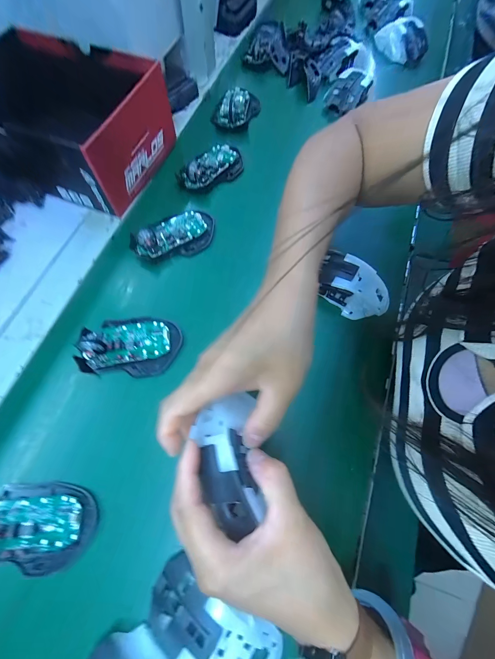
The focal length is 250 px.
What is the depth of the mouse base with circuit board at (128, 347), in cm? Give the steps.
Opposite edges: (74, 346), (181, 346)
True size ≈ 12.4 cm
Apparent size = 181 - 74 = 107 px
Depth = focal length * true size / apparent size = 250 * 12.4 / 107 = 29.0 cm
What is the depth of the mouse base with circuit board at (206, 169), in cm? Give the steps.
Opposite edges: (177, 183), (241, 155)
True size ≈ 10.6 cm
Apparent size = sqrt((241 - 177)^2 + (183 - 155)^2) = 70 px
Depth = focal length * true size / apparent size = 250 * 10.6 / 70 = 37.9 cm
